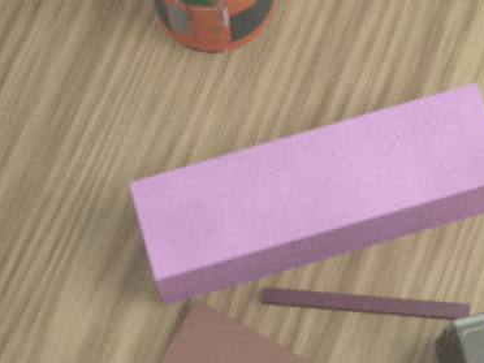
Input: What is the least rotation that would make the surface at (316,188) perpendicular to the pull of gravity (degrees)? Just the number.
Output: 0
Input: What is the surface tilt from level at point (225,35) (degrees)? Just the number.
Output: 90
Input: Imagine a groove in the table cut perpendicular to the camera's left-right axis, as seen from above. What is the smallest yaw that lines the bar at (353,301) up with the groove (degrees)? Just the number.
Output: 81
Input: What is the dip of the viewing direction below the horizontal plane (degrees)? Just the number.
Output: 71
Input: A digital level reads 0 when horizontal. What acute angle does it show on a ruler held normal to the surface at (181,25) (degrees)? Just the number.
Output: 0
